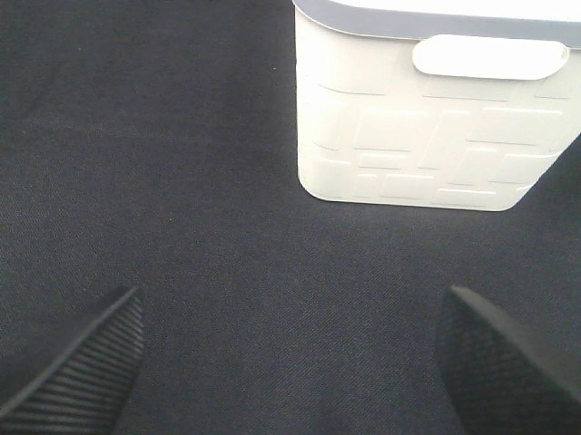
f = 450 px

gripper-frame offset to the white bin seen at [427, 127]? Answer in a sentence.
The three-part move needed to put the fingertips on the white bin seen at [427, 127] is 0.104 metres to the right, 0.005 metres up and 0.225 metres forward.

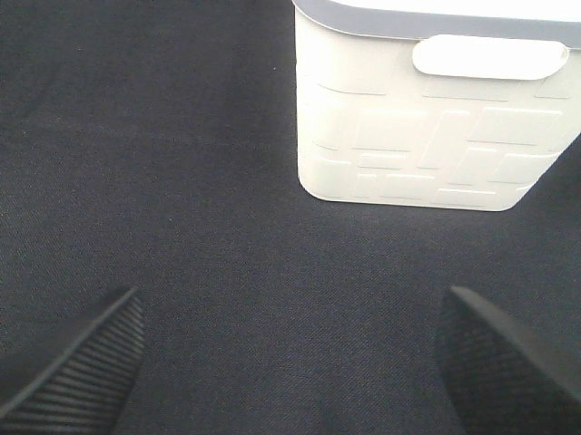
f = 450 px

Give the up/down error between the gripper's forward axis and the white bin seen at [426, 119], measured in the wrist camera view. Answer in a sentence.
The vertical component of the white bin seen at [426, 119]'s offset from the gripper axis, in the wrist image, is 0.012 metres up.

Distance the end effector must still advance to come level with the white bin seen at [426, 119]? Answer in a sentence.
Counting only the direction the gripper points, the white bin seen at [426, 119] is ahead of the jaw tips by 0.220 metres.

